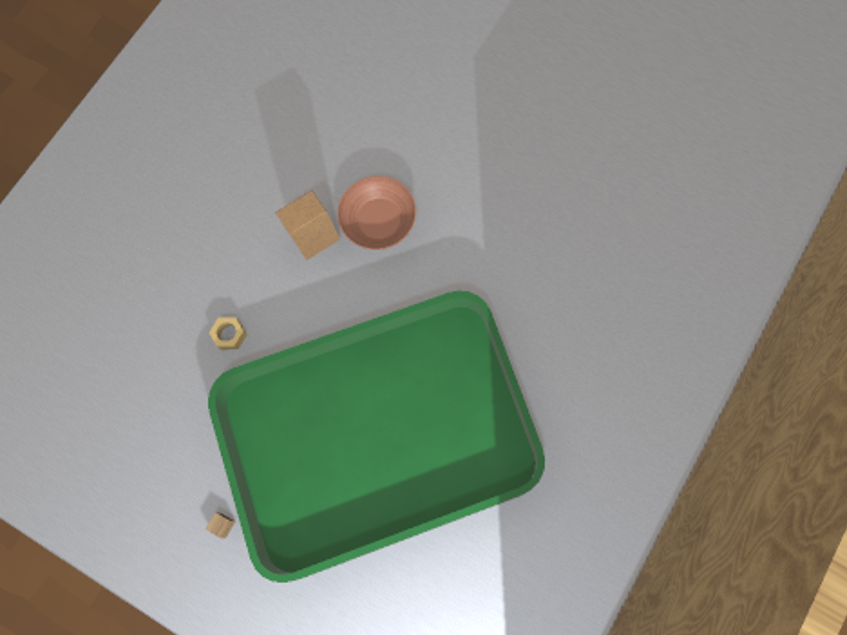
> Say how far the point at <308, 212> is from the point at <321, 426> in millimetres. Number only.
226
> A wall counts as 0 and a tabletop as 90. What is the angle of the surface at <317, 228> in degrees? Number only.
1
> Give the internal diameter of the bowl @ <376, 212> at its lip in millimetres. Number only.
85
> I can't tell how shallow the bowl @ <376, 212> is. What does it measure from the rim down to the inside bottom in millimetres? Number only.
20
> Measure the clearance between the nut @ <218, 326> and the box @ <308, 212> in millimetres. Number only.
99
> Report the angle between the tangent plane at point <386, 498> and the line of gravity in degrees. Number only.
90
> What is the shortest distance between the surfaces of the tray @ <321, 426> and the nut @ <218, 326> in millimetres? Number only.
30
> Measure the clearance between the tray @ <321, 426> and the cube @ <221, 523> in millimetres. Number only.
15
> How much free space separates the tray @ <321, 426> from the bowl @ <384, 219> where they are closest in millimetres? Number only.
76
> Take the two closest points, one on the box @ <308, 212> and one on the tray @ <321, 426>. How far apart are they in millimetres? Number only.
102
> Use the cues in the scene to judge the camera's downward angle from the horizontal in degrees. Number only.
76
